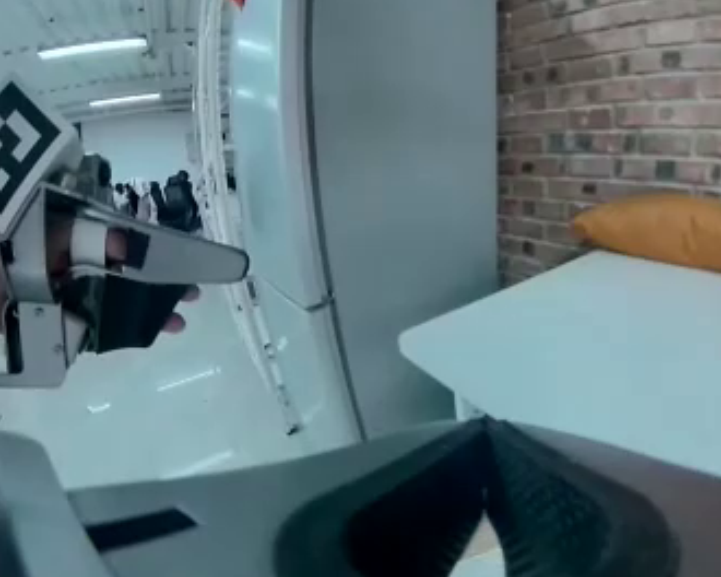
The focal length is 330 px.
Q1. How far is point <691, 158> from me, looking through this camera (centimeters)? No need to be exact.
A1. Approx. 39cm.

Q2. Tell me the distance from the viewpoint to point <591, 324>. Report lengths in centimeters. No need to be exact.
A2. Approx. 31cm.

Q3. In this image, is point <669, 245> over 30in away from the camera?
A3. No.

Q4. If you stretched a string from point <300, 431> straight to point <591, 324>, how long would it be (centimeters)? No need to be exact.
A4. Approx. 125cm.

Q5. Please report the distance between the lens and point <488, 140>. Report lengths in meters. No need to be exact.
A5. Approx. 0.75m.

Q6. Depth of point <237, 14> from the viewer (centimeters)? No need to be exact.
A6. Approx. 69cm.

